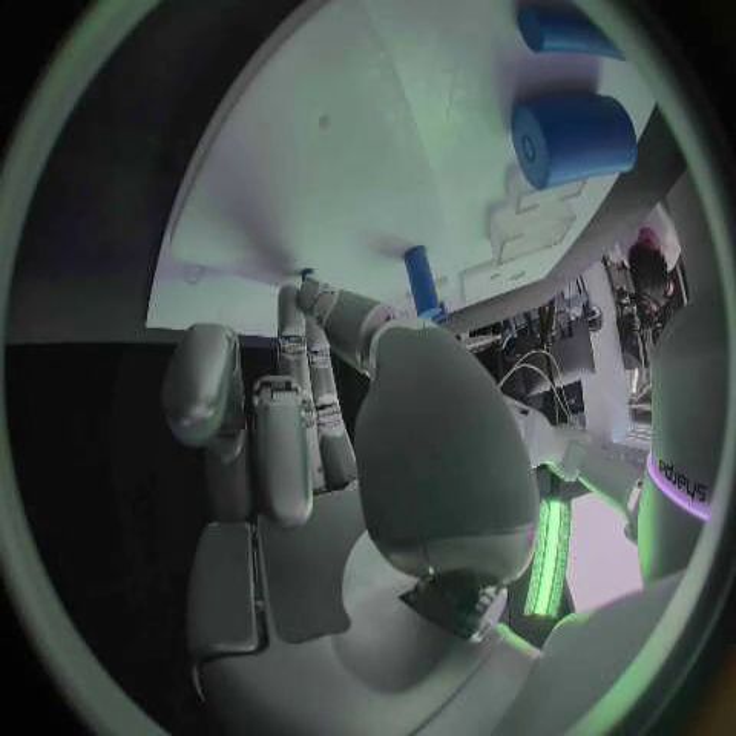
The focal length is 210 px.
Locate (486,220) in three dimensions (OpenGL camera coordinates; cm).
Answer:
(9.2, 8.9, -12.4)

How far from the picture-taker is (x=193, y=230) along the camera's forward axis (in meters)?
0.07

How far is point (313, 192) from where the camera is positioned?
8.1cm

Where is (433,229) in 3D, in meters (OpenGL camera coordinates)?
(0.049, 0.078, -0.128)

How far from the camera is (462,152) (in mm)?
73

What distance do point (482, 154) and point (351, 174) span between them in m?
0.07

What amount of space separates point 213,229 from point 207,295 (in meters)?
0.06

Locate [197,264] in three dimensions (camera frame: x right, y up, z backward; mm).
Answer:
(-96, 48, -92)

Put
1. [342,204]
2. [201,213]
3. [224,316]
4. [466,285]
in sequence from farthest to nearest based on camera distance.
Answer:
[466,285] > [224,316] > [342,204] > [201,213]

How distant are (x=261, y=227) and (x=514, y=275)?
0.29 metres

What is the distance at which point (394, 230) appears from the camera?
123 mm

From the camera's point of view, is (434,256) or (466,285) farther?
(466,285)

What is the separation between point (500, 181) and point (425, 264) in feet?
0.22

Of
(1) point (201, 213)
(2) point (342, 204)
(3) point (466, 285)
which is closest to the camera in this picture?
(1) point (201, 213)

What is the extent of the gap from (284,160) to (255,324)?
0.534ft

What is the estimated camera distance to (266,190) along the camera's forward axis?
7.1 centimetres

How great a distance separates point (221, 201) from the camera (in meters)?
0.07

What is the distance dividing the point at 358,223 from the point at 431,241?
0.07 m

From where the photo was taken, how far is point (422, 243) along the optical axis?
0.14 m

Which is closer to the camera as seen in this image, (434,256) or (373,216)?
(373,216)

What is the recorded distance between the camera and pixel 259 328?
0.703ft

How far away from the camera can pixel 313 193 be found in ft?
0.27

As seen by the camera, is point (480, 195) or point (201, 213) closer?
point (201, 213)
